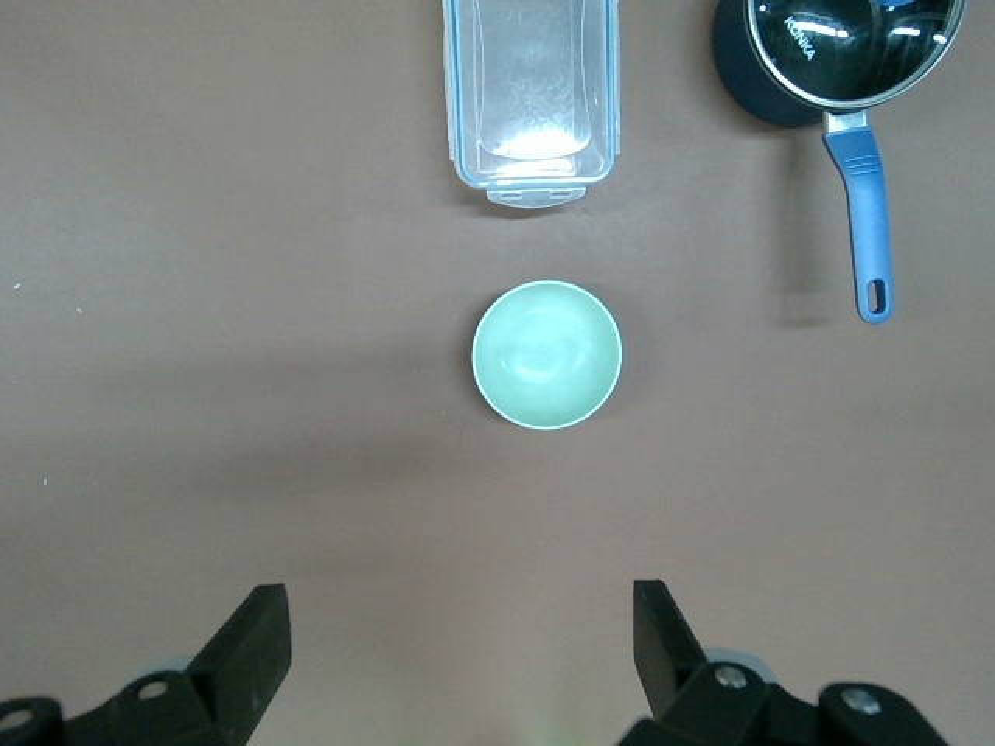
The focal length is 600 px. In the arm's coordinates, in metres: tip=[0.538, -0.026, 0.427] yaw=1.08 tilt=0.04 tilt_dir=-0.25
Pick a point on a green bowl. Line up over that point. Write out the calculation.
Green bowl: pixel (548, 342)
Spot straight below the gripper: (480, 374)
Gap right in the picture ≈ 0.065 m
Gap up in the picture ≈ 0.025 m
Picture right, in the arm's axes = (cos(yaw), sin(yaw)) = (cos(1.08), sin(1.08)) = (0.471, 0.882)
Picture up, in the arm's axes = (-sin(yaw), cos(yaw)) = (-0.882, 0.471)
Move = gap right × picture right + gap up × picture up = 0.065 × (0.471, 0.882) + 0.025 × (-0.882, 0.471) = (0.009, 0.069) m
Target = tip + move = (0.538, -0.026) + (0.009, 0.069) = (0.547, 0.043) m
Distance to move = √(0.009² + 0.069²) = 0.070 m
Lined up already (within 0.02 m)? 0.070 ≥ 0.02, so no
